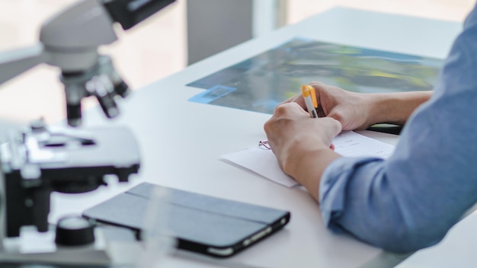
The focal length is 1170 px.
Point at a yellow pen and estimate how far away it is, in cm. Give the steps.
Position in the image: (310, 100)
Opposite edges: (305, 84), (315, 117)
Apparent size = sqrt((315 - 305)**2 + (117 - 84)**2) = 34 px
Actual size ~ 5.0 cm
Distance from the camera = focal length * actual size / apparent size = 1170 * 5.0 / 34 = 172.1 cm
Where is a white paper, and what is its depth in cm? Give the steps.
Position in the image: (340, 146)
Opposite edges: (222, 157), (394, 146)
Apparent size = sqrt((394 - 222)**2 + (157 - 146)**2) = 172 px
Actual size ~ 24.8 cm
Distance from the camera = focal length * actual size / apparent size = 1170 * 24.8 / 172 = 168.7 cm
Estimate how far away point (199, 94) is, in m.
1.959
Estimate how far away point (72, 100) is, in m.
1.306
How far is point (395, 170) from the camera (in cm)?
140.5
